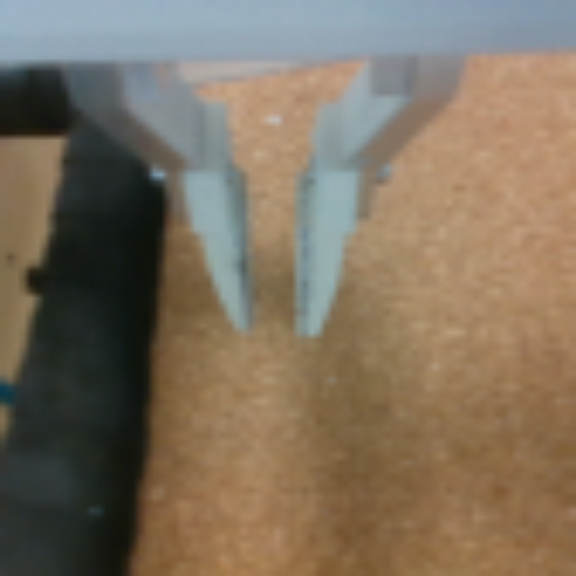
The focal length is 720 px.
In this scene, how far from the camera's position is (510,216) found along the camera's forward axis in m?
0.35

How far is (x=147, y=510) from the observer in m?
0.30

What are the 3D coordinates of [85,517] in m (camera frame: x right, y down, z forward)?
(-0.041, 0.045, 0.144)

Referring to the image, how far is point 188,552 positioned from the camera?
0.29m

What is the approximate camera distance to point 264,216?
382 millimetres

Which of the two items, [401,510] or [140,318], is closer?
[140,318]

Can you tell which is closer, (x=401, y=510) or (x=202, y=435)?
(x=401, y=510)

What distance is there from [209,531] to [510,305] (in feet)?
0.54

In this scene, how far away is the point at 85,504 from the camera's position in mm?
145

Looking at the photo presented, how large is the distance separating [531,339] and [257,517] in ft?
0.46

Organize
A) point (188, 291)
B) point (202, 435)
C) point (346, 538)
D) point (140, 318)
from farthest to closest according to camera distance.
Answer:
1. point (188, 291)
2. point (202, 435)
3. point (346, 538)
4. point (140, 318)

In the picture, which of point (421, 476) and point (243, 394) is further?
point (243, 394)

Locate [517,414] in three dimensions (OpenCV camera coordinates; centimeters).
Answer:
(9.2, 5.2, 30.0)

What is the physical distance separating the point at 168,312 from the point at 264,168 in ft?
0.33

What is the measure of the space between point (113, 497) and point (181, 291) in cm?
22.0

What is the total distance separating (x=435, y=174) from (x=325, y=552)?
197 mm

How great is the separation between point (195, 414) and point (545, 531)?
15.2 centimetres

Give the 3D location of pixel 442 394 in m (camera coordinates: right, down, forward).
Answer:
(0.063, 0.045, 0.311)

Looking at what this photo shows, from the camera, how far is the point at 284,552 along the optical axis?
0.29 metres

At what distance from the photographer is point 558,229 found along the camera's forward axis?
0.34 metres

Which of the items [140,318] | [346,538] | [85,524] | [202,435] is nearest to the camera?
[85,524]

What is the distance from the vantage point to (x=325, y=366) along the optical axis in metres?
0.33

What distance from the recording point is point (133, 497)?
0.508 ft
